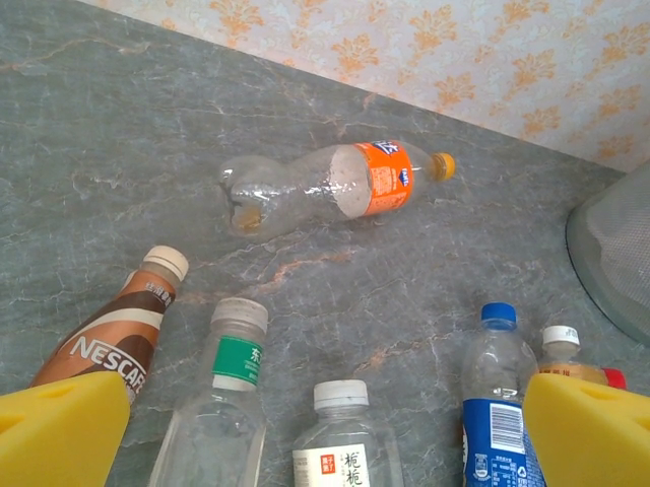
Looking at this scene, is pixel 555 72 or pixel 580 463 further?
pixel 555 72

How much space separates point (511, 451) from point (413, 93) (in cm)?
42.3

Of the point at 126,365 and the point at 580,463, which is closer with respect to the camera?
the point at 580,463

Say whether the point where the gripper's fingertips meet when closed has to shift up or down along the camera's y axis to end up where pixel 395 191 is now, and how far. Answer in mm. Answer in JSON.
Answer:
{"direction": "up", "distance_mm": 84}

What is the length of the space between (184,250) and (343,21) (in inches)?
12.25

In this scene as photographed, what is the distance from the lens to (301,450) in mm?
268

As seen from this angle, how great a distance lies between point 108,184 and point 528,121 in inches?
21.23

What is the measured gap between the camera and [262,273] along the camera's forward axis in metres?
0.351

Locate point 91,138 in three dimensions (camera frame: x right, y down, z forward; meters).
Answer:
(-0.203, -0.094, 0.353)

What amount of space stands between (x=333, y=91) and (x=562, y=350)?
0.376m

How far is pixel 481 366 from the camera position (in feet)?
1.142

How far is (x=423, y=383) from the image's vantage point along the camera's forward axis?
1.166 ft

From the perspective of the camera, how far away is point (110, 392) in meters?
0.087

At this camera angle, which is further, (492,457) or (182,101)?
(182,101)

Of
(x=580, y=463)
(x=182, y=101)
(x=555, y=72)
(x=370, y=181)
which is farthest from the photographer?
(x=555, y=72)

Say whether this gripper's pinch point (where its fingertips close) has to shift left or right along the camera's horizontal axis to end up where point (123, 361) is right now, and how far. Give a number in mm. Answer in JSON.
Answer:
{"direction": "left", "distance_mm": 118}

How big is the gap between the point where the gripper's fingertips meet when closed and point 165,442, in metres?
0.183

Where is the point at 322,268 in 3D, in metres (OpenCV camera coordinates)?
(0.002, 0.022, 0.373)

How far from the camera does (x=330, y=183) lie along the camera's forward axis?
34.7cm

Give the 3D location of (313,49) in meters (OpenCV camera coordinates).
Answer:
(-0.008, -0.233, 0.475)

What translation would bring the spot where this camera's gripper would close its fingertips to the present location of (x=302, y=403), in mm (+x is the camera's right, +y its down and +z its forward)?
(-15, 90, 219)

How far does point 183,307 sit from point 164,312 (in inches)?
1.19

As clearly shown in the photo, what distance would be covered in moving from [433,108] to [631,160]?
1.144 ft

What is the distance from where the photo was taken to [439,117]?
542 mm

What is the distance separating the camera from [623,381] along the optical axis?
1.243 ft

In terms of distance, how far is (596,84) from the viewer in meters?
0.506

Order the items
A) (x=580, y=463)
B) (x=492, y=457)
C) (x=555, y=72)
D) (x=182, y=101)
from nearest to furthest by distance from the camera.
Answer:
(x=580, y=463) → (x=492, y=457) → (x=182, y=101) → (x=555, y=72)
